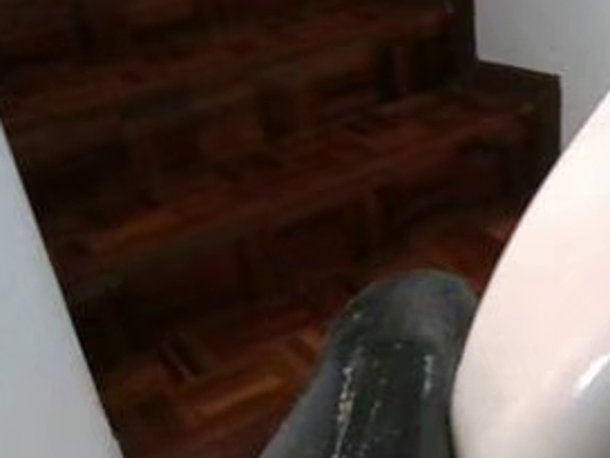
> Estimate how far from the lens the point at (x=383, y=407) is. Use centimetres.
6.2 centimetres
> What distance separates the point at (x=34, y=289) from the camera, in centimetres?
100.8 centimetres
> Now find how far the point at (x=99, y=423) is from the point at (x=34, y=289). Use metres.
0.194 metres
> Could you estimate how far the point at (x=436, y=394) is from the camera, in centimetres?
6.4 centimetres
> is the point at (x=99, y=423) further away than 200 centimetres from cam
No
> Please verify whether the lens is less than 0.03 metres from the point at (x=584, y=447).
No
